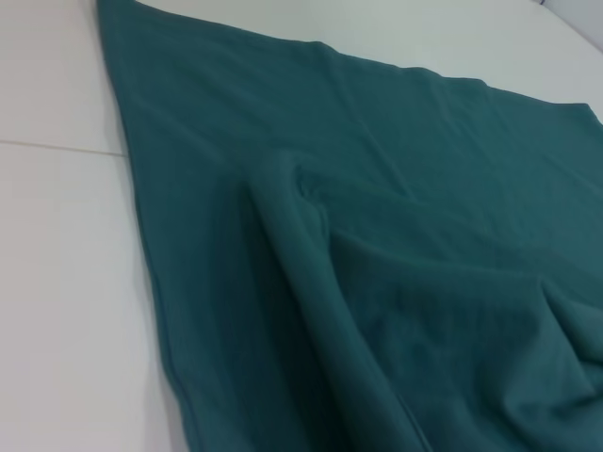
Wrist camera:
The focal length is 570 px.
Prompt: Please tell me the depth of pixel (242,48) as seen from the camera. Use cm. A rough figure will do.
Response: Around 44 centimetres.

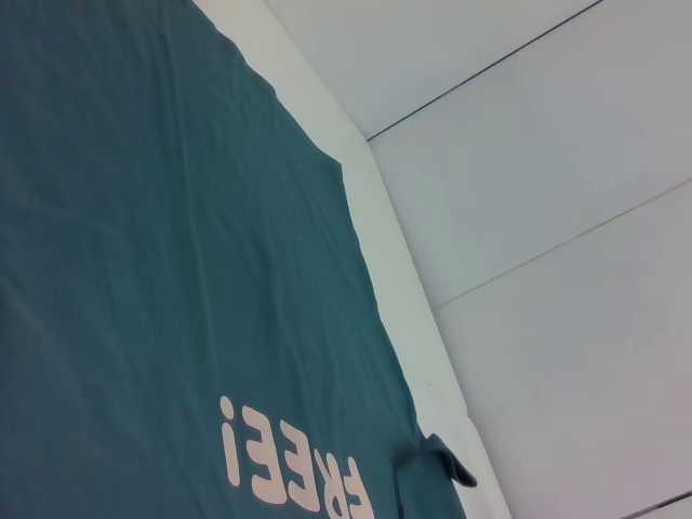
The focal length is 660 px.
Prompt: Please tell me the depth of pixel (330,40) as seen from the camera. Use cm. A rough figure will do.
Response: Around 107 centimetres.

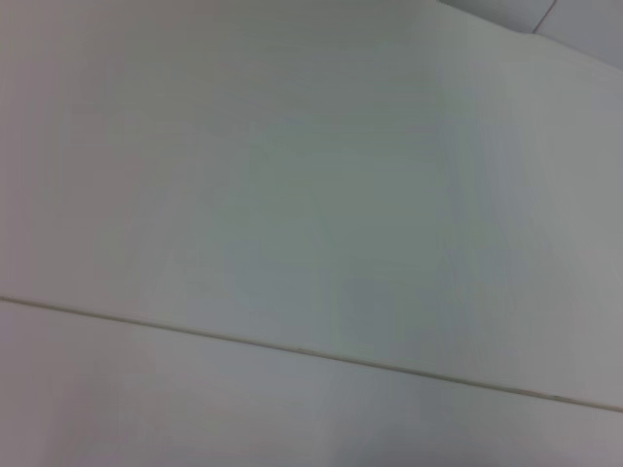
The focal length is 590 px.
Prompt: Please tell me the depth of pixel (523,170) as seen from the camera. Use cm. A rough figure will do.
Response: Around 57 centimetres.

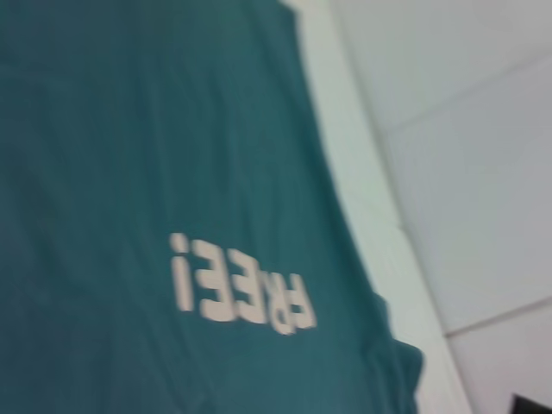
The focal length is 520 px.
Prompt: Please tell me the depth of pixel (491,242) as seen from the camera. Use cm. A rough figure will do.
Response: Around 83 centimetres.

